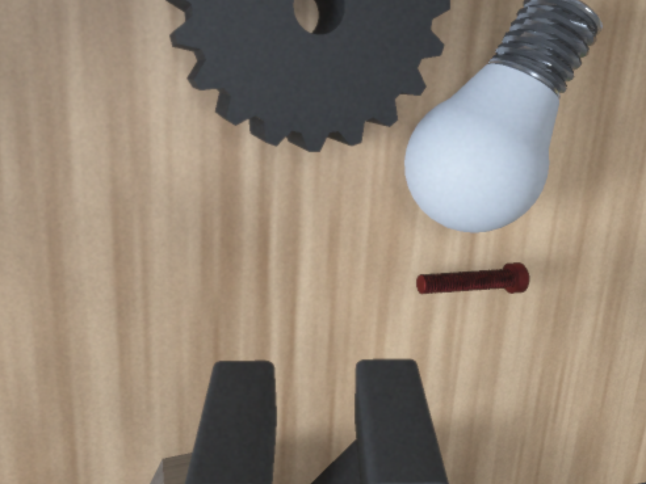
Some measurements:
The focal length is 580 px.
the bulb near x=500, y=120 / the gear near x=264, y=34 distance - 4.7 cm.
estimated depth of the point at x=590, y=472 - 18.1 cm.
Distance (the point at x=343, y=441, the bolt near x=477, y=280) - 5.4 cm.
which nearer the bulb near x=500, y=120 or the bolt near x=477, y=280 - The bulb.
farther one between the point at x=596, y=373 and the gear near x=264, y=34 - The point at x=596, y=373.
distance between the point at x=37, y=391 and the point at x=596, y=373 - 14.9 cm.
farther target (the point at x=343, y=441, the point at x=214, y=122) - The point at x=343, y=441.
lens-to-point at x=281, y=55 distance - 10.2 cm.
